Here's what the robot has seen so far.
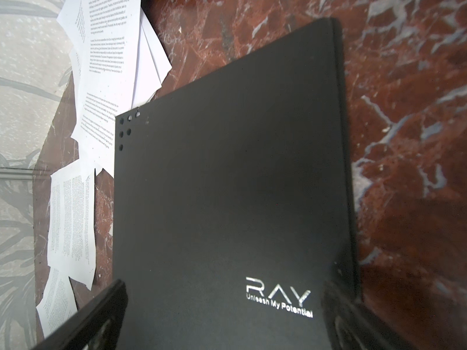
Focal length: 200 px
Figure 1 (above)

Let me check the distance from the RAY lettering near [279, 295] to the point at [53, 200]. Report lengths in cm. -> 57.4
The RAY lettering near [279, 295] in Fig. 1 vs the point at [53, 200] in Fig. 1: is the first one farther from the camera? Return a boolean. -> False
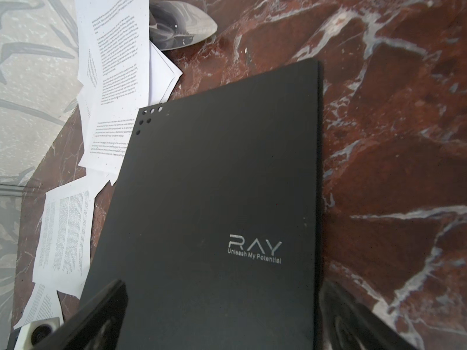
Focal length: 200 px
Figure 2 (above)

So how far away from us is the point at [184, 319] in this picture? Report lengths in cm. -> 16.9
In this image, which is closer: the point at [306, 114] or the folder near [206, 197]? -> point at [306, 114]
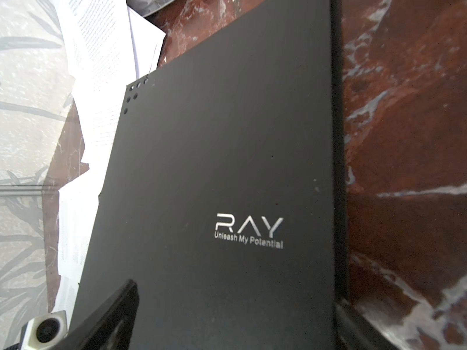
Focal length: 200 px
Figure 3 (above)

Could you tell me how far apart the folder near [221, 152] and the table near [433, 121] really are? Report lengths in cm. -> 10.8
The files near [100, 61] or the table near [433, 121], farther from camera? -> files
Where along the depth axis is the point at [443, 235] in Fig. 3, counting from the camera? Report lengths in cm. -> 9.6
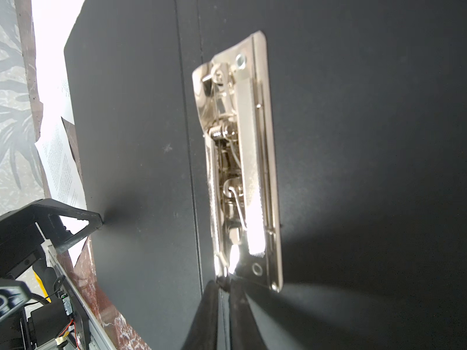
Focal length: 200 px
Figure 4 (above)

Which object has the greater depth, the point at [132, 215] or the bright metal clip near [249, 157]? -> point at [132, 215]
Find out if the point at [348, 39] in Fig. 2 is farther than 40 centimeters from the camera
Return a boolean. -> False
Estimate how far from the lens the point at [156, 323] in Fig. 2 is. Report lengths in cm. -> 18.2
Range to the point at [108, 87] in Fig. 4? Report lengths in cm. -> 17.0
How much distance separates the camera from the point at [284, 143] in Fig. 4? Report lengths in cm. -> 7.6
